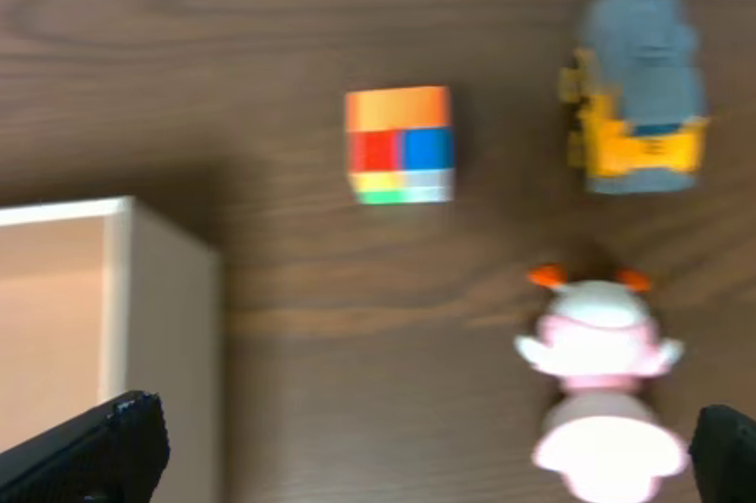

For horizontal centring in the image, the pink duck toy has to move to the left.
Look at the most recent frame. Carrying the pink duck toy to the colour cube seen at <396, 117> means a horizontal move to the left in the frame.
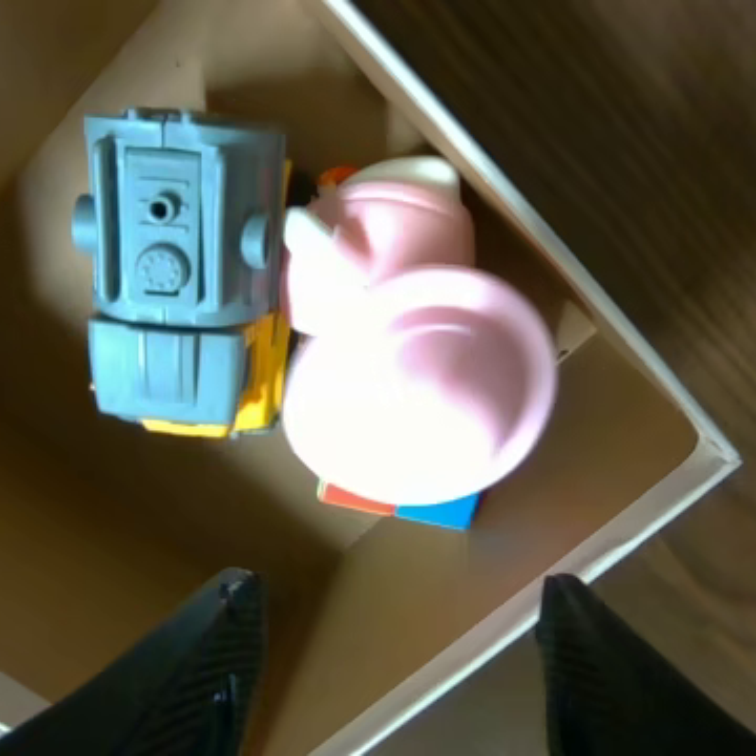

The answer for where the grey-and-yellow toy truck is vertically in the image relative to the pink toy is up.
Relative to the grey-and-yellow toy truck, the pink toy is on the right in the image.
